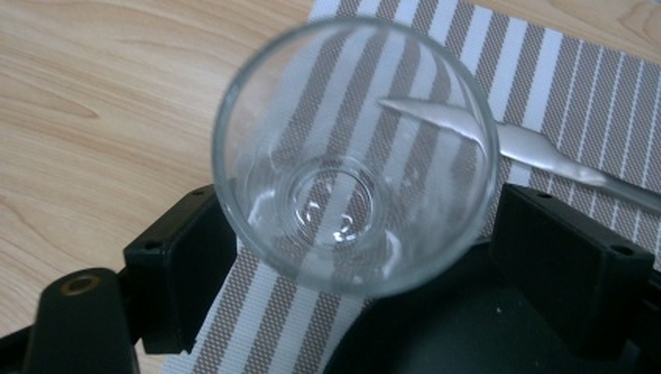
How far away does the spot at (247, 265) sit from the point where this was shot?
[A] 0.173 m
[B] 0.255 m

A

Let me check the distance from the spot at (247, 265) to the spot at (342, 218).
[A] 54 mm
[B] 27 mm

A

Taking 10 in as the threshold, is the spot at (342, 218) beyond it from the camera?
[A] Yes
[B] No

B

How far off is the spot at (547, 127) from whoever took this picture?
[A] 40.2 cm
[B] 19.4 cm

B

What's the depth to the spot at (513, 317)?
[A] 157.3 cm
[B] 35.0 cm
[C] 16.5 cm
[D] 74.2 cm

C

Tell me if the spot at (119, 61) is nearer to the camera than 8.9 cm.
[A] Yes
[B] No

B

